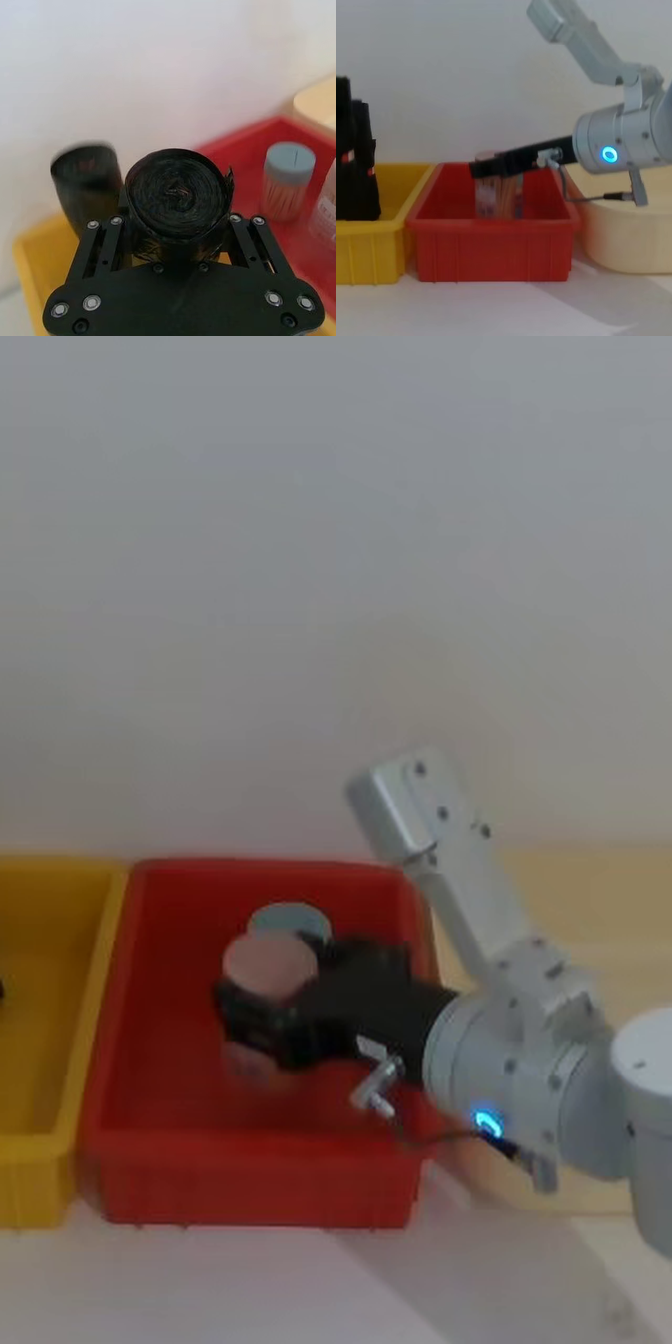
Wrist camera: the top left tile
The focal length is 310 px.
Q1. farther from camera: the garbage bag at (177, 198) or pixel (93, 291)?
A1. The garbage bag at (177, 198)

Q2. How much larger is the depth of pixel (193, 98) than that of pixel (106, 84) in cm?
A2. ~7.4 cm

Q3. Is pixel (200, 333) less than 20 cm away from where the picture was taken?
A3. Yes

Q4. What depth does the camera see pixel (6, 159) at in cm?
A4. ~25.2 cm

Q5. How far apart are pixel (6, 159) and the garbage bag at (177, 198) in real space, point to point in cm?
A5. ~18.1 cm

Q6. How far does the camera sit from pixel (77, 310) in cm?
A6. ~10.4 cm

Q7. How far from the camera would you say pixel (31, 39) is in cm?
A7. ~22.0 cm

